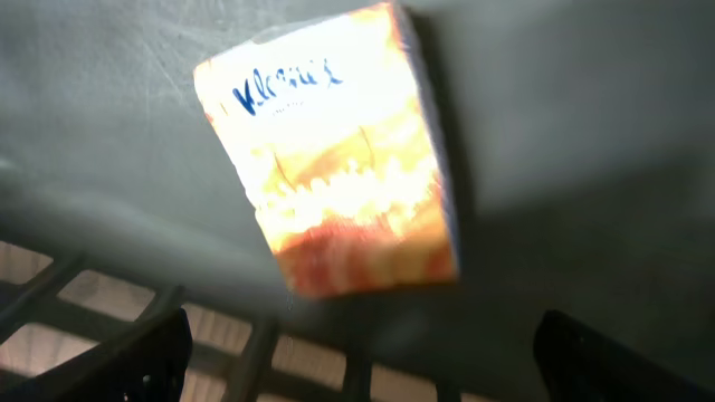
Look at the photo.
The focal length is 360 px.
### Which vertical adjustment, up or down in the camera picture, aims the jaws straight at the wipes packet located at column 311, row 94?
up

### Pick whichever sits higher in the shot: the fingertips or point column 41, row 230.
point column 41, row 230

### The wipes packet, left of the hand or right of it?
left

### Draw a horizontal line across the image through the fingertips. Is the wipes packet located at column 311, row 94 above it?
yes

